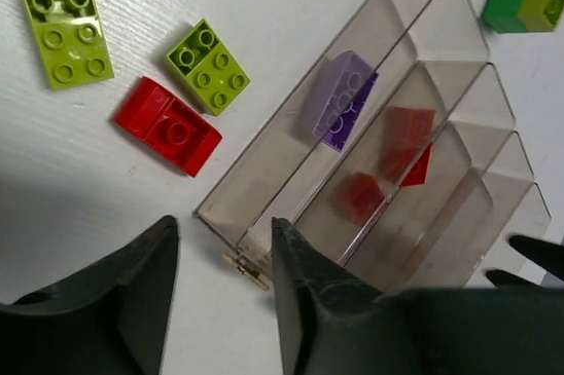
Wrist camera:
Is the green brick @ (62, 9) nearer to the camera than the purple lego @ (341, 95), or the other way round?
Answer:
green brick
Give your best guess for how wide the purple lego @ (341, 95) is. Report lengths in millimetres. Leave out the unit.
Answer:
38
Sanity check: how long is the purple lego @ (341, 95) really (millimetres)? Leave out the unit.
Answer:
62
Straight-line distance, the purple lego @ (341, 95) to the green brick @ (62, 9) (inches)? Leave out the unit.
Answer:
7.1
